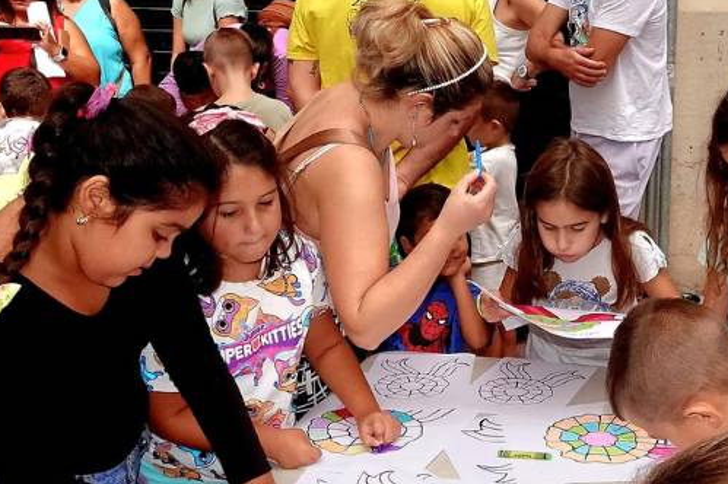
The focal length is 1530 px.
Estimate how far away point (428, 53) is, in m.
2.641
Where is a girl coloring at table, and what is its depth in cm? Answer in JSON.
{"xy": [253, 328], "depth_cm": 257.8}
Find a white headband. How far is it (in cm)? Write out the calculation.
Position in the image: (451, 79)
Edge pixels: (407, 96), (488, 57)
Span in pixels = √((488 - 407)² + (96 - 57)²) = 90 px
Physical span ≈ 15.9 cm
Depth = focal length × physical span / span in pixels = 1530 × 15.9 / 90 = 270.3 cm
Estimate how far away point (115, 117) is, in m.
2.184
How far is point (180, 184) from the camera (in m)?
2.201
